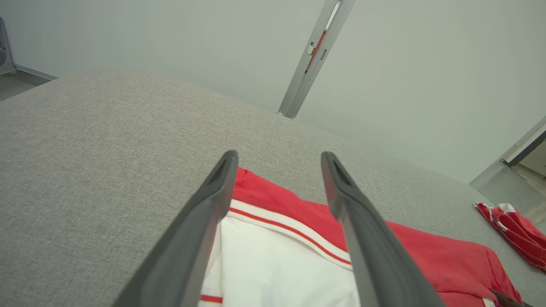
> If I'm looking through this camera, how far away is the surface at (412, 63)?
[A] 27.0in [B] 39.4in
[A]
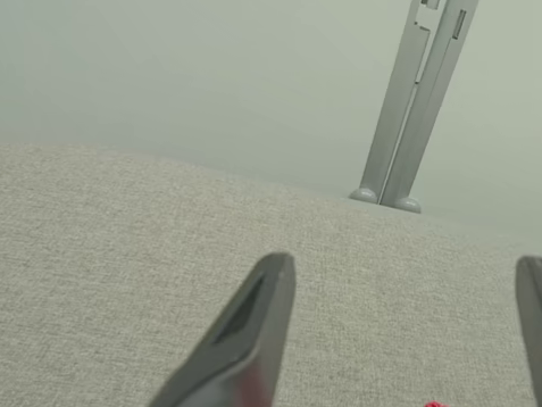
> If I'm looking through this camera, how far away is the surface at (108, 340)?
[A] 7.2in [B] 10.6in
[B]
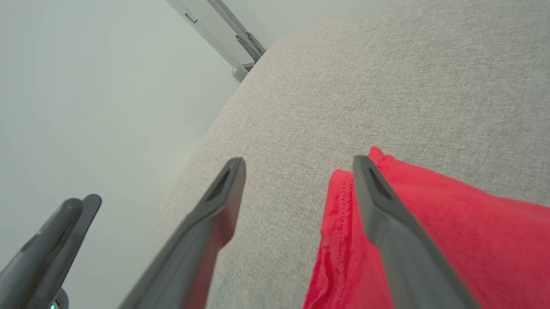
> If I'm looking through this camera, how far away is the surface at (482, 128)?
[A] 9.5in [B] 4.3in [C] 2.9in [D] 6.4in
[D]
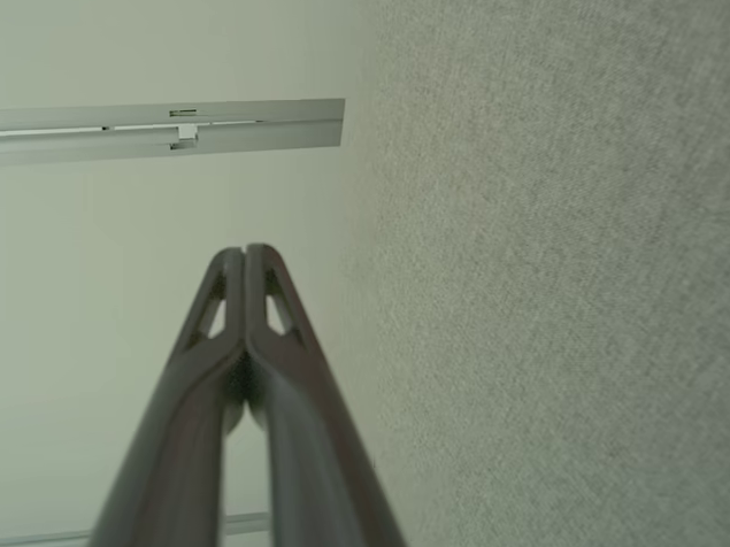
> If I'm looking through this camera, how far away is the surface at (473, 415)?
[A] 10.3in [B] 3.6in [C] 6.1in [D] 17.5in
[A]
